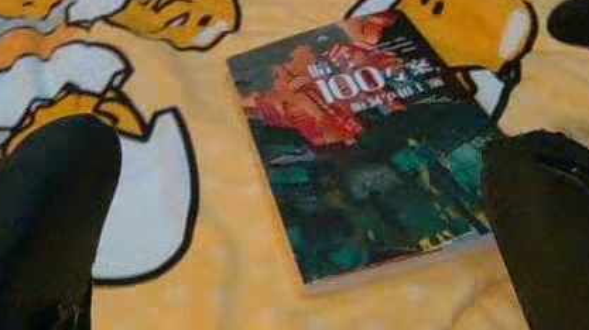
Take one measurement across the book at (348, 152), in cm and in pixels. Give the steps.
Physical size ≈ 13.6 cm
Opposite edges: (268, 180), (479, 108)
Apparent size = √((479 - 268)² + (180 - 108)²) = 223 px
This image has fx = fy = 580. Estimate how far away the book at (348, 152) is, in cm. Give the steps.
Depth = focal length · physical size / apparent size = 580 · 13.6 / 223 = 35.4 cm
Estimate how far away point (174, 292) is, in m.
0.282
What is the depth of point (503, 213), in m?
0.094
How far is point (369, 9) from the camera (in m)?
0.459
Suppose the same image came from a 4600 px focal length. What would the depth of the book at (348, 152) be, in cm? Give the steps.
Depth = focal length · physical size / apparent size = 4600 · 13.6 / 223 = 280.5 cm
